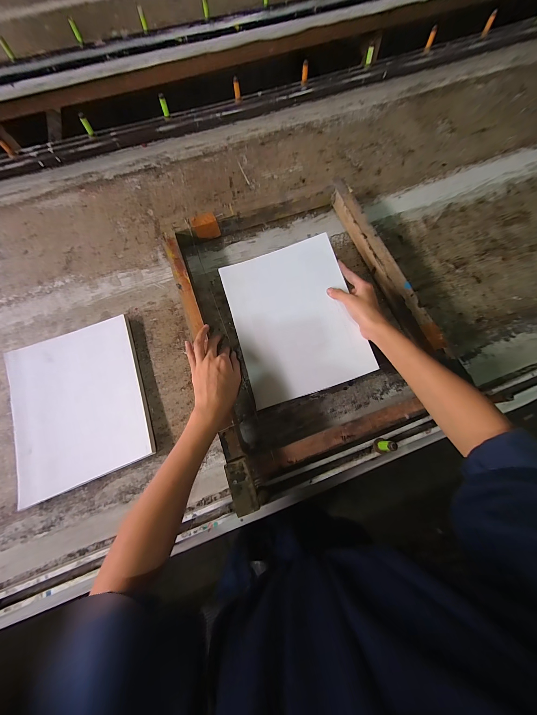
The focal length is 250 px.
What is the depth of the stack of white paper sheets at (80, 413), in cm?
43.8
